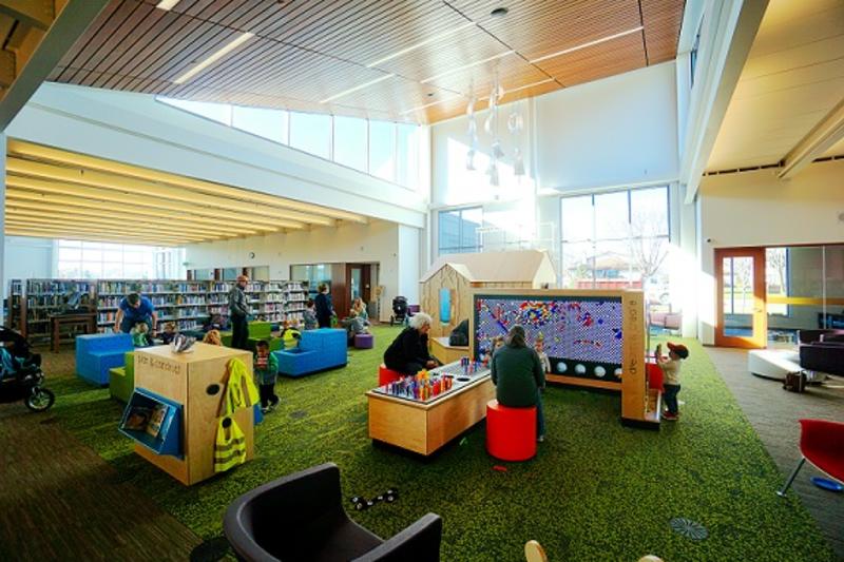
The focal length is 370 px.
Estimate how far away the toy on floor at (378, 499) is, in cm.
273.8
